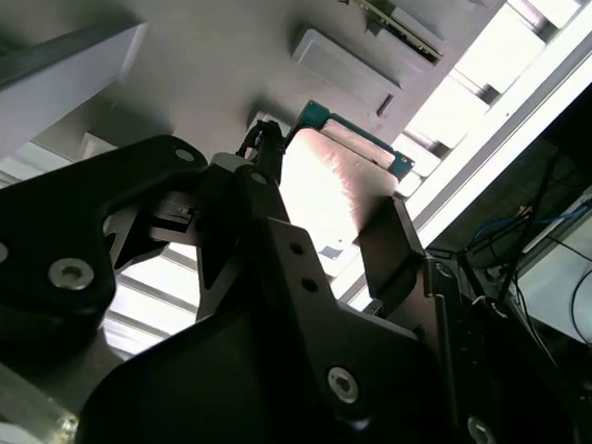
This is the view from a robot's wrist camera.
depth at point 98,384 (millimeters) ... 63
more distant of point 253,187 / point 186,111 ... point 186,111
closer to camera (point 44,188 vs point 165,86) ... point 44,188
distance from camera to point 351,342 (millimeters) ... 75
